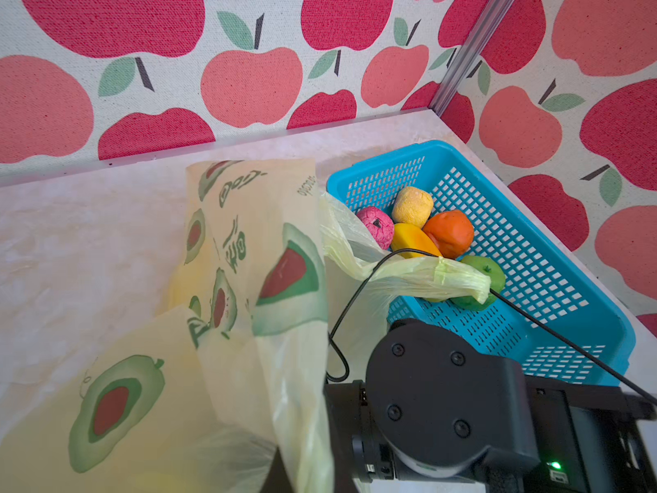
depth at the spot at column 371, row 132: 0.62m
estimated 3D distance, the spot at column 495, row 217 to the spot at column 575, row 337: 0.18m
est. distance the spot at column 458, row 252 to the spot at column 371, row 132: 0.32m
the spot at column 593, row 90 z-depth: 0.54m
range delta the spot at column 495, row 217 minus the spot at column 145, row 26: 0.12m
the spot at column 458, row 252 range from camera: 0.44m
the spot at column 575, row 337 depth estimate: 0.40m
